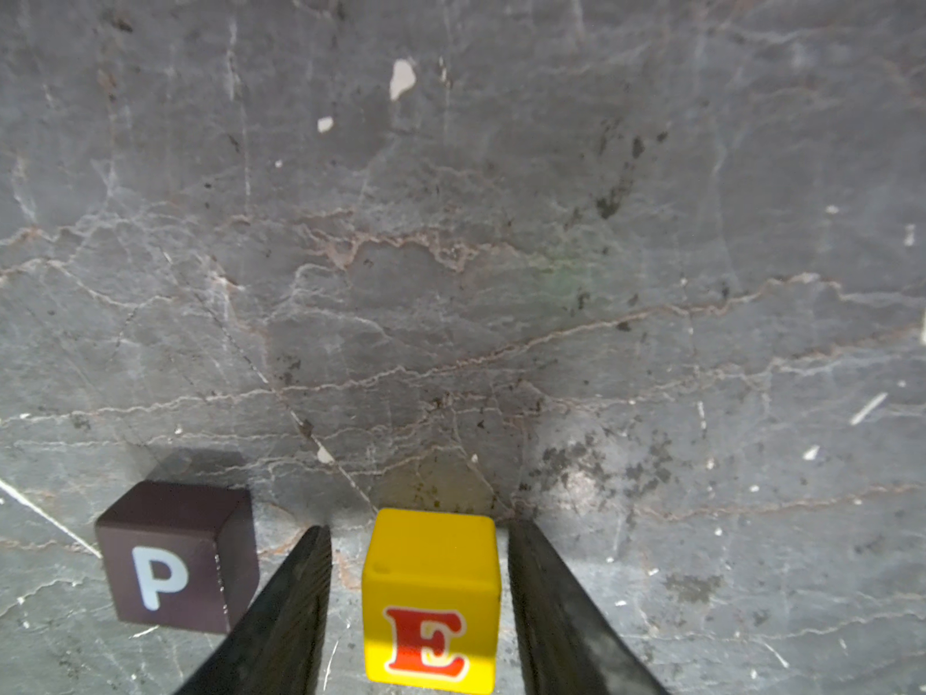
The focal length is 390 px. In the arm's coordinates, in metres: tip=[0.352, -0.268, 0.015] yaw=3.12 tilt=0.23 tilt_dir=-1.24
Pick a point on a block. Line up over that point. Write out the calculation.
Block: pixel (433, 568)
Where the gripper would land: (419, 551)
Error right in the image ≈ 0.004 m
Error up in the image ≈ 0.008 m, ignoring height (the point only appears below the landing spot because of the viewpoint)
Image right, in the arm's axes = (cos(yaw), sin(yaw)) = (cos(3.12), sin(3.12)) = (-1.000, 0.022)
Image up, in the arm's axes = (-sin(yaw), cos(yaw)) = (-0.022, -1.000)
Move = error right * image right + error up * image up = 0.004 * (-1.000, 0.022) + 0.008 * (-0.022, -1.000) = (-0.004, -0.008) m
New position = tip + move = (0.352, -0.268) + (-0.004, -0.008) = (0.348, -0.276) m
Distance to move = sqrt((-0.004)^2 + (-0.008)^2) = 0.009 m
Lined up to begin with (within 0.02 m)? 0.009 < 0.02, so yes
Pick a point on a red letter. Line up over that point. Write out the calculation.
Red letter: pixel (421, 628)
Where the gripper would land: (419, 551)
Error right in the image ≈ 0.001 m
Error up in the image ≈ -0.004 m
Image right, in the arm's axes = (cos(yaw), sin(yaw)) = (cos(3.12), sin(3.12)) = (-1.000, 0.022)
Image up, in the arm's axes = (-sin(yaw), cos(yaw)) = (-0.022, -1.000)
Move = error right * image right + error up * image up = 0.001 * (-1.000, 0.022) + (-0.004) * (-0.022, -1.000) = (-0.001, 0.004) m
New position = tip + move = (0.352, -0.268) + (-0.001, 0.004) = (0.351, -0.264) m
Distance to move = sqrt((-0.001)^2 + 0.004^2) = 0.004 m
Lined up to begin with (within 0.02 m)? 0.004 < 0.02, so yes
